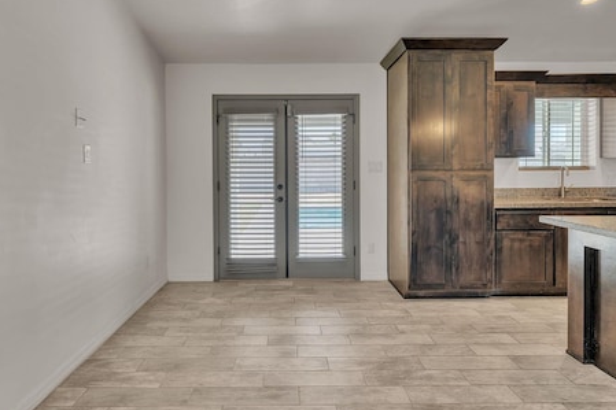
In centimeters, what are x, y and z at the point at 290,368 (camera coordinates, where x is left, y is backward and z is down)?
(12, -279, 103)

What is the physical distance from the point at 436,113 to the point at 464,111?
0.27 meters

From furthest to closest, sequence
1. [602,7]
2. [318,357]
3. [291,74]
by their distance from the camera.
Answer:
[291,74]
[602,7]
[318,357]

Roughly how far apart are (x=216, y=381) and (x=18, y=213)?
1450 millimetres

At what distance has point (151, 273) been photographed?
4357mm

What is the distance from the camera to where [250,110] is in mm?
4842

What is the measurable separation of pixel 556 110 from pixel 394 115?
2.03 metres

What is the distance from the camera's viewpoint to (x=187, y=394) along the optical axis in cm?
245

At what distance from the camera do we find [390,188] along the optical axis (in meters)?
4.88

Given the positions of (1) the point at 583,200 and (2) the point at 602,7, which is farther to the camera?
(1) the point at 583,200

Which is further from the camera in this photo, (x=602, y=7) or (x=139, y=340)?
(x=602, y=7)

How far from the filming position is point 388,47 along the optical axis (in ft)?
14.5

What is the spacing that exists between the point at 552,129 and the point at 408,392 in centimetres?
397

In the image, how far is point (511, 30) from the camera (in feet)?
13.6

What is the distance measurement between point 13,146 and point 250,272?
3.27 m

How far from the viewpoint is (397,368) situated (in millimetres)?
2807

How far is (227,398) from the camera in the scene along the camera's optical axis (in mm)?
2418

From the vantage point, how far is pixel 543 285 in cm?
447

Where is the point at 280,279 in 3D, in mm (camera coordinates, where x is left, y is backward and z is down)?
(327, -5011, 848)

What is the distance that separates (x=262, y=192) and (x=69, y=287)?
2555 mm

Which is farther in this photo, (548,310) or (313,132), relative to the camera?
(313,132)

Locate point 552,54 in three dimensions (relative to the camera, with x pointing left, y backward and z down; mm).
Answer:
(-2724, -4765, -1698)

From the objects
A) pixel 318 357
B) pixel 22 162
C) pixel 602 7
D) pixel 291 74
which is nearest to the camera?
pixel 22 162
